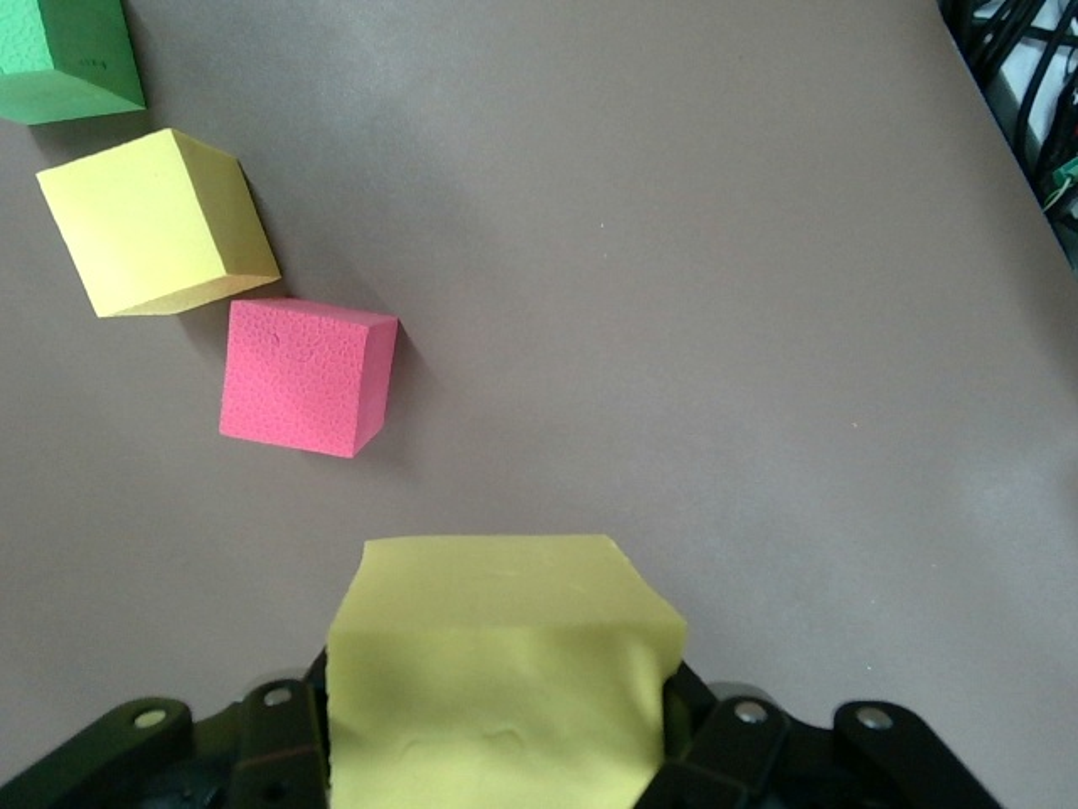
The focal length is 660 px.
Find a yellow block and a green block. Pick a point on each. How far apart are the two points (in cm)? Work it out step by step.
Yellow block: pixel (155, 214), depth ≈ 26.9 cm
Green block: pixel (69, 68), depth ≈ 26.7 cm
Offset across the image ≈ 6.9 cm
Depth offset = 26.9 - 26.7 = 0.2 cm
Straight-line distance = sqrt(offset across the image^2 + depth offset^2) = sqrt(6.9^2 + 0.2^2) = 6.9 cm
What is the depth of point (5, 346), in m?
0.337
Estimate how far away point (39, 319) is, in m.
0.335
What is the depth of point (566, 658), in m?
0.115
